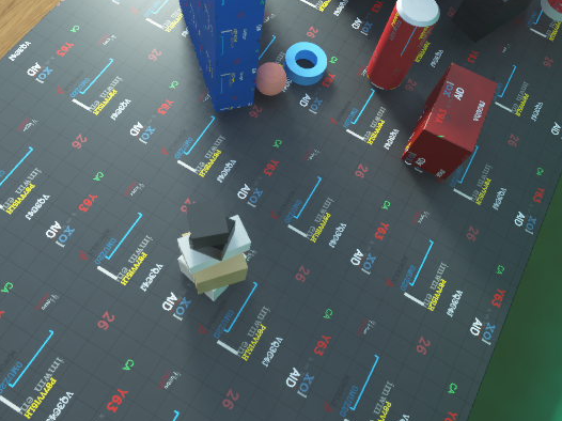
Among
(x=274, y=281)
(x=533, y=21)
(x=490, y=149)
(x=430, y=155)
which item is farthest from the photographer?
(x=533, y=21)

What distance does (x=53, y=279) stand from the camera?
55.2 centimetres

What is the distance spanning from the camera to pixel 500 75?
73.6 cm

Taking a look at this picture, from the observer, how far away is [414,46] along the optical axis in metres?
0.613

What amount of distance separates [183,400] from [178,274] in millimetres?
137

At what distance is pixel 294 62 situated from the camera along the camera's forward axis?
676mm

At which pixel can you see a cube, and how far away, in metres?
(207,223), 0.398 metres

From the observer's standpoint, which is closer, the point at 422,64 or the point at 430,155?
the point at 430,155

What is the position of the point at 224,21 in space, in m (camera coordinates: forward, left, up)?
(0.502, 0.057, 0.192)

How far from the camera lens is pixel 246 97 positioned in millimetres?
644

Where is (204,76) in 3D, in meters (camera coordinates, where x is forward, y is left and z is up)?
(0.659, 0.102, 0.179)

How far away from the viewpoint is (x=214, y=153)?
633mm

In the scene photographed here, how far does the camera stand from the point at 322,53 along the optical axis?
27.05 inches

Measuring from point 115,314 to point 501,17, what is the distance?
671mm

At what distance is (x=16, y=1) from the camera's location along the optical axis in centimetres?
179.2

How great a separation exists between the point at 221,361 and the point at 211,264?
13.8 centimetres

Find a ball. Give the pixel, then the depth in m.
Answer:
(270, 78), 0.638 m

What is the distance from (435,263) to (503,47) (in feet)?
1.222

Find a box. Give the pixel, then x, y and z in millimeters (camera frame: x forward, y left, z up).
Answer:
[450, 122], at (599, -203, 106)

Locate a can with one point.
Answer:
(402,39)

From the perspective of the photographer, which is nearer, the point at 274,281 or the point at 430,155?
the point at 274,281
